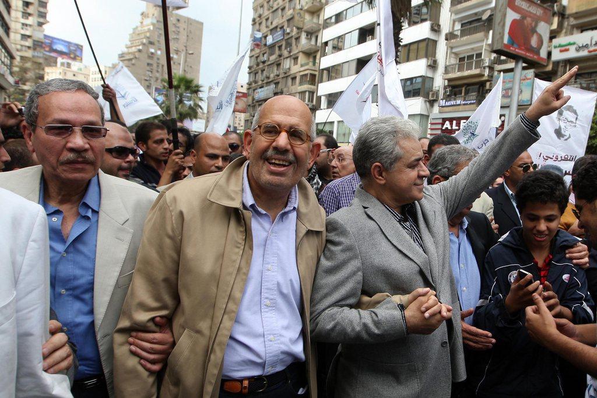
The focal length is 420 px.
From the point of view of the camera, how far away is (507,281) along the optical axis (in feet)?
8.34

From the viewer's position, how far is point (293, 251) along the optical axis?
2039mm

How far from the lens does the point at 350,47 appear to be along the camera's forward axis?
38.3 meters

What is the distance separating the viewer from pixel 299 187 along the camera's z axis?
231 centimetres

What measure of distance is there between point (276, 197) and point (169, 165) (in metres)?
2.58

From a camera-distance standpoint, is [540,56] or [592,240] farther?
[540,56]

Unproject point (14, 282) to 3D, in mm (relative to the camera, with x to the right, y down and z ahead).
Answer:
(-738, 218, 1103)

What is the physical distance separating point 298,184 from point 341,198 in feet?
5.04

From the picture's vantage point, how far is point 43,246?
1.19 meters

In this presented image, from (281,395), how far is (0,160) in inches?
80.1

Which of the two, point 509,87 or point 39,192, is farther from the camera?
point 509,87

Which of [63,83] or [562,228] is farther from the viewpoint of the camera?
[562,228]

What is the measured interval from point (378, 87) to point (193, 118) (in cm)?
3650

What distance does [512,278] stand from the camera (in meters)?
2.52

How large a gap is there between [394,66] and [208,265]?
5.23 m

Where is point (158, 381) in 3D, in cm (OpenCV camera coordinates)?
(-64, 83, 193)

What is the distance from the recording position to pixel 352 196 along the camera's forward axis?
12.4 ft

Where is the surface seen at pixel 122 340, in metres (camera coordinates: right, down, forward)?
(-0.76, 0.61, 1.84)

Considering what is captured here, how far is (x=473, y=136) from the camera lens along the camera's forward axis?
6918 millimetres

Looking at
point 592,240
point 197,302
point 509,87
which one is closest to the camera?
point 197,302

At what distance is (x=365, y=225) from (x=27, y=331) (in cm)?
148

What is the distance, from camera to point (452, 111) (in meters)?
29.2

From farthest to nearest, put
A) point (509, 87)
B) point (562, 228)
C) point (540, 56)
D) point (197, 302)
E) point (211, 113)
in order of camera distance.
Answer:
point (509, 87) → point (540, 56) → point (211, 113) → point (562, 228) → point (197, 302)
